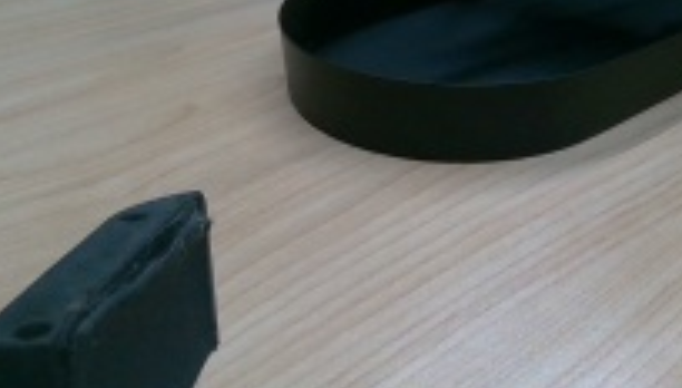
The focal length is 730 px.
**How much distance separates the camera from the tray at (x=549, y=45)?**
The camera is 33.0 centimetres from the tray at (x=549, y=45).

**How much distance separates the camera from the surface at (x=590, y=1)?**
The camera is 37.3 centimetres from the surface at (x=590, y=1).

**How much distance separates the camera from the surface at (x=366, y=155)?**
The camera is 26.9 centimetres from the surface at (x=366, y=155).

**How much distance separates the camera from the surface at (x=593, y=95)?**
The camera is 25.3 centimetres from the surface at (x=593, y=95).

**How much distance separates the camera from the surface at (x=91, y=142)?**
The camera is 29.3 centimetres from the surface at (x=91, y=142).

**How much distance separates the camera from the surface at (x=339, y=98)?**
The camera is 26.8 centimetres from the surface at (x=339, y=98).

